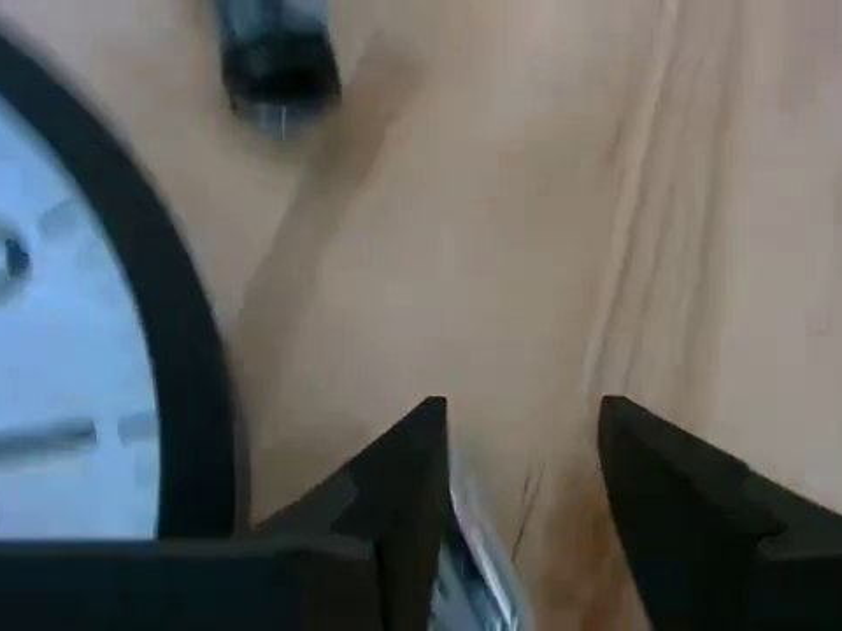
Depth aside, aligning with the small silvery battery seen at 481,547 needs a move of 0.8 cm left and 4.5 cm down.
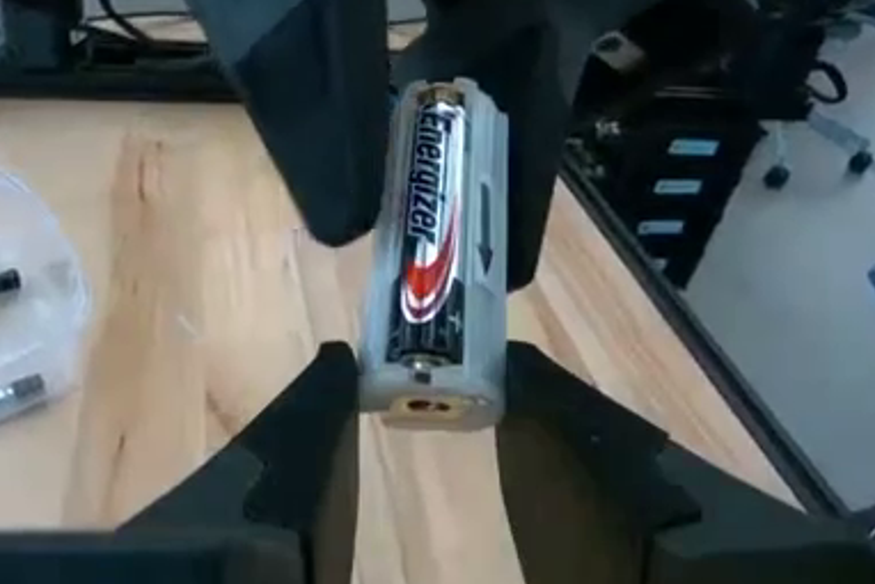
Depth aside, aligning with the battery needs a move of 0.1 cm right and 2.1 cm up.
